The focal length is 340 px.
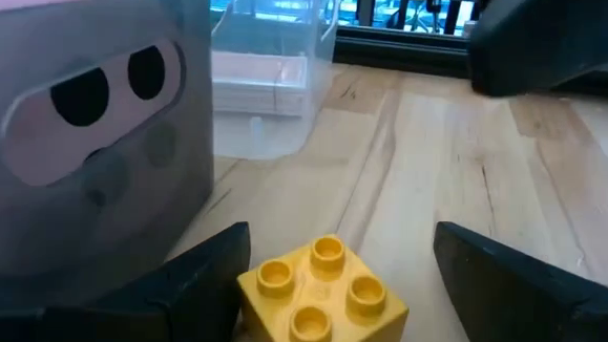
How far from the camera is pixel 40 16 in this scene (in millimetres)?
71

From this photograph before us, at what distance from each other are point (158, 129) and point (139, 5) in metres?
0.035

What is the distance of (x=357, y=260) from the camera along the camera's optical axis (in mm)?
90

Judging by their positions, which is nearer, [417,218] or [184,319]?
[184,319]

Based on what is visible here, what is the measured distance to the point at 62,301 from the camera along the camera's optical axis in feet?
0.274

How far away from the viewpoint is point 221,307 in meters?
0.080

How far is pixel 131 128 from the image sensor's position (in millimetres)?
102

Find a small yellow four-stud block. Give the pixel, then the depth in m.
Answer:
(325, 295), 0.082 m

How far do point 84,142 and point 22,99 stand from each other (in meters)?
0.018

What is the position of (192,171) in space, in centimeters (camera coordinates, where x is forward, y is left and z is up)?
(13.3, 4.3, 0.0)

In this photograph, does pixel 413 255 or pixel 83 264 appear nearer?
pixel 83 264

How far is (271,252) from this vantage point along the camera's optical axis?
0.125 m

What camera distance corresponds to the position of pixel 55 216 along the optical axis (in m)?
0.079

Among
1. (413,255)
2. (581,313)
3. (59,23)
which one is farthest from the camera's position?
(413,255)

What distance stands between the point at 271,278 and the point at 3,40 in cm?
7.3

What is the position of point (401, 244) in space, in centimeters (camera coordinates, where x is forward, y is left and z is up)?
(12.8, -3.7, -2.8)

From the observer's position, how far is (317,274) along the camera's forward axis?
87 mm

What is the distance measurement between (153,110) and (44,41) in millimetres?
39
